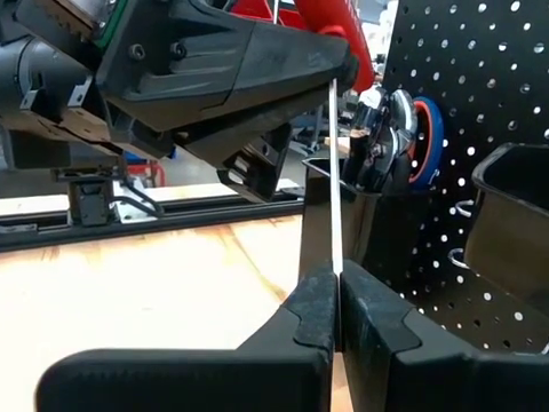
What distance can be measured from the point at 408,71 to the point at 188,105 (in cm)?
26.6

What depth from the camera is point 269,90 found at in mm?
126

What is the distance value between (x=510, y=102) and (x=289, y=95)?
0.208 meters

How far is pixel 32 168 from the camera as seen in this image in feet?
0.778

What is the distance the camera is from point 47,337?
35.6 cm

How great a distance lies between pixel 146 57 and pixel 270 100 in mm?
47

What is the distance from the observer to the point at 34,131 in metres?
0.210

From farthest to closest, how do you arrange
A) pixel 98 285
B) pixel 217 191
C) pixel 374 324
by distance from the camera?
pixel 217 191, pixel 98 285, pixel 374 324

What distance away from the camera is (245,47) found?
13.0cm

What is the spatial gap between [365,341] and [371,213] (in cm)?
20.9

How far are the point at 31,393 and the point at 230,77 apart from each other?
1.023 feet

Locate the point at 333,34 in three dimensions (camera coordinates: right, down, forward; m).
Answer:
(0.022, -0.062, 0.133)

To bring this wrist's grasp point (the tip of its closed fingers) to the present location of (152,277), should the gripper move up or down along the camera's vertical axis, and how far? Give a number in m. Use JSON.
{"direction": "down", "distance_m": 0.068}

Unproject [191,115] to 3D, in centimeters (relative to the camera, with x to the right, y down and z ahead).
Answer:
(-2.9, -3.2, 13.3)

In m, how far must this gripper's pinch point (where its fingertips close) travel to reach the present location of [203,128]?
0.081

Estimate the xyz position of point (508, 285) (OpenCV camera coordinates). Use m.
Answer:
(0.099, 0.034, 0.149)

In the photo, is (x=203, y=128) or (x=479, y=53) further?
(x=479, y=53)

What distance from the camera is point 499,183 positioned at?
0.167 m

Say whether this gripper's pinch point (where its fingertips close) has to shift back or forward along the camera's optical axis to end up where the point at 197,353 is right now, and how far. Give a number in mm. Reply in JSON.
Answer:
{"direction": "back", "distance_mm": 73}

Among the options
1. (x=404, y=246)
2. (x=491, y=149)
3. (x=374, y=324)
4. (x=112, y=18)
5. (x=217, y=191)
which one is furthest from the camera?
(x=217, y=191)

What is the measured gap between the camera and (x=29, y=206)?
23.32 inches

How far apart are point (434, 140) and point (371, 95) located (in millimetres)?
62

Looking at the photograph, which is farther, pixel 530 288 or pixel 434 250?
pixel 434 250

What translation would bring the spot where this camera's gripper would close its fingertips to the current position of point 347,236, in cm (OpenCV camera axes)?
(4.0, 0.5, 18.4)

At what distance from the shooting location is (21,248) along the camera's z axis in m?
0.488

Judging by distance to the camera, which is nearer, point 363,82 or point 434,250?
point 363,82

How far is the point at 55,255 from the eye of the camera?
0.483 metres
